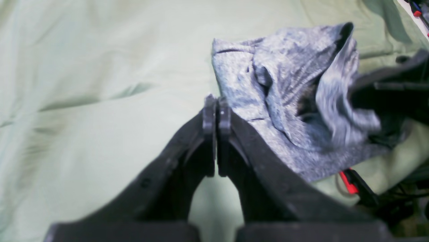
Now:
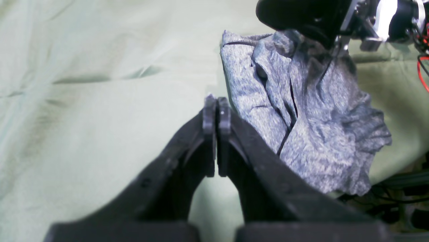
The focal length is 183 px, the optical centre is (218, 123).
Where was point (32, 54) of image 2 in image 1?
[19, 81]
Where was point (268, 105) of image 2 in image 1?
[264, 117]
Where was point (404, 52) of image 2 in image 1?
[406, 43]
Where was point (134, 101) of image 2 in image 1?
[124, 121]
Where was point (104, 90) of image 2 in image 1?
[93, 113]
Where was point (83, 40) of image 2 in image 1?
[70, 61]
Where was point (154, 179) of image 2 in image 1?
on the gripper
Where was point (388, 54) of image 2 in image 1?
[391, 48]
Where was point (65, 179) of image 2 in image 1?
[58, 210]
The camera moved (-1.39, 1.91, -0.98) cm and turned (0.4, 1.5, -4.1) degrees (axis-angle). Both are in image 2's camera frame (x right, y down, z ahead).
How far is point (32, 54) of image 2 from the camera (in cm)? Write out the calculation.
Match in image 1: (19, 81)
Lens distortion: too large to triangulate
Depth by eye ≈ 22.4 cm
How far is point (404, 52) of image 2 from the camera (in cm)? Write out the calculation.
Match in image 1: (406, 43)
Lens distortion: too large to triangulate
Depth by eye ≈ 39.1 cm
